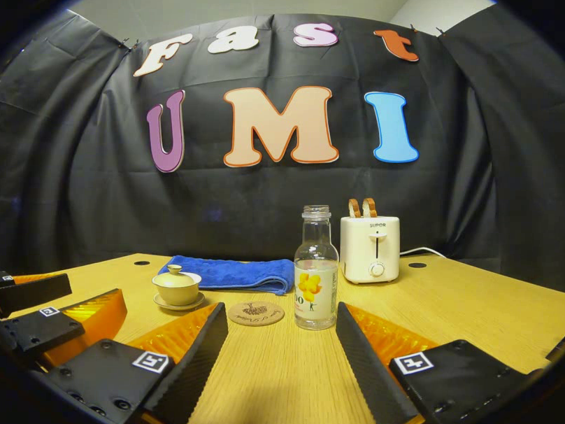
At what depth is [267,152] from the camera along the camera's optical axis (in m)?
0.716

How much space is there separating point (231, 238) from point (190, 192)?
244 millimetres

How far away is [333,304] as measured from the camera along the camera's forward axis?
0.294 metres

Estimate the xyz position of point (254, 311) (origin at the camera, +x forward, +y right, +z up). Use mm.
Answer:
(358, -51, -199)

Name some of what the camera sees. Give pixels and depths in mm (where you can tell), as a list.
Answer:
- coaster [256,313]: 345 mm
- water bottle [316,271]

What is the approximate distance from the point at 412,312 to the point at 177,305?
407mm

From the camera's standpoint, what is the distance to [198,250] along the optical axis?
2.603ft

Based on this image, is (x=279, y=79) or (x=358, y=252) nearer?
(x=358, y=252)

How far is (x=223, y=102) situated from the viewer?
72.2 centimetres

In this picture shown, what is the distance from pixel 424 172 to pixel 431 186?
6.0 centimetres

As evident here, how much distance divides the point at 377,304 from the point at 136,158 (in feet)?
3.158

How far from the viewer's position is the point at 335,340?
0.255 metres

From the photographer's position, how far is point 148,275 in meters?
0.506

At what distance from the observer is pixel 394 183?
2.217 feet

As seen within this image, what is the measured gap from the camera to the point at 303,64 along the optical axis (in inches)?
28.00

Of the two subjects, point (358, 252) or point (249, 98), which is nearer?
point (358, 252)

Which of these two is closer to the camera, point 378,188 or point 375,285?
point 375,285

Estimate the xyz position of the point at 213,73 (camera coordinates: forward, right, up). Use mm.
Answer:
(732, -293, 654)
